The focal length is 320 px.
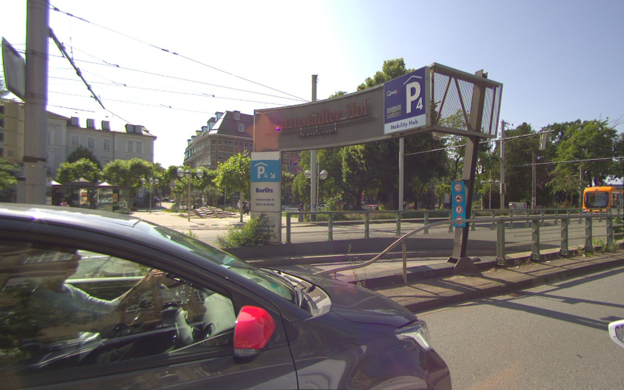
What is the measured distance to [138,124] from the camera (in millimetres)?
64461

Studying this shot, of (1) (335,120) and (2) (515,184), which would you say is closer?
(1) (335,120)

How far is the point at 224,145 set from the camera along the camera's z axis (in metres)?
72.9

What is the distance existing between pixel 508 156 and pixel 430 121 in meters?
45.5

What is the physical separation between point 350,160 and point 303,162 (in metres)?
19.1

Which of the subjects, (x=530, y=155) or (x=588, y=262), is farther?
(x=530, y=155)

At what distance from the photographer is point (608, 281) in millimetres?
6270

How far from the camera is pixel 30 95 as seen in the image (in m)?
6.31

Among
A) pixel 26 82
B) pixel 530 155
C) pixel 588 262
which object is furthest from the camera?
pixel 530 155

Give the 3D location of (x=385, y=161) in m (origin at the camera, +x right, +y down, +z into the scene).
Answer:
(6.68, -3.22, 29.95)

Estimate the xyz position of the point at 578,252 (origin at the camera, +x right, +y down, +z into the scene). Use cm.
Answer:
(732, 147, 888)

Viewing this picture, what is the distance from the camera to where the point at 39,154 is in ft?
20.8

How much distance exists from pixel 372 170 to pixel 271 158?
22138 mm

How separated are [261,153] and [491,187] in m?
43.2

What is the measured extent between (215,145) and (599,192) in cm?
6537

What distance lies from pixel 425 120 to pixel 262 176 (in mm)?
4739

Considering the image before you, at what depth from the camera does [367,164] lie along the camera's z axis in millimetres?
29823

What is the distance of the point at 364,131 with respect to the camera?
749 cm

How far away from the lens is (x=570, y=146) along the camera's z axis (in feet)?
181

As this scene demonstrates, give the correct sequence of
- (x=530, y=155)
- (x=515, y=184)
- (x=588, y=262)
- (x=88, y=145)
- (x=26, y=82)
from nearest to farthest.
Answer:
(x=26, y=82) → (x=588, y=262) → (x=530, y=155) → (x=515, y=184) → (x=88, y=145)

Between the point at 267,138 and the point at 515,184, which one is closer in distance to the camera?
the point at 267,138

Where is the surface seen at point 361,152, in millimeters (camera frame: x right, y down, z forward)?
(4409, -4006, 30046)

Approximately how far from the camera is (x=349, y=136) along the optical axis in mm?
7769
